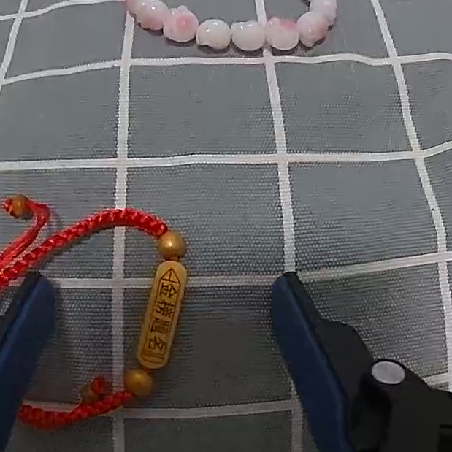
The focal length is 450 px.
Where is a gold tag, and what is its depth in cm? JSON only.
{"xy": [169, 287], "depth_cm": 11.7}
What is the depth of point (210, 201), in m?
0.131
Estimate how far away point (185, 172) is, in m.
0.135
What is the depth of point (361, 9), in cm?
15.9
